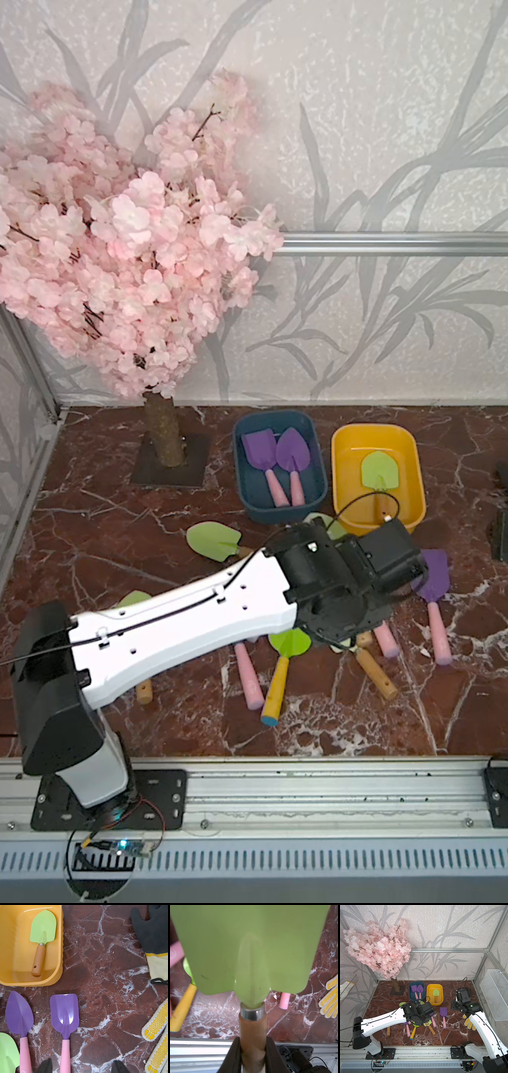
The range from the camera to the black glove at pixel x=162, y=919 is 31.3 cm.
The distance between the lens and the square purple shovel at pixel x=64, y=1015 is 31.3 cm.
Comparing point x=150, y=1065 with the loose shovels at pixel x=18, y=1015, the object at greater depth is the loose shovels at pixel x=18, y=1015.
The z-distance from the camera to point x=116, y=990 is 32.3 cm.
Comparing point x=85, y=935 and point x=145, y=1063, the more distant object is point x=85, y=935.
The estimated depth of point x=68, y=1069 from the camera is 27.7 cm.
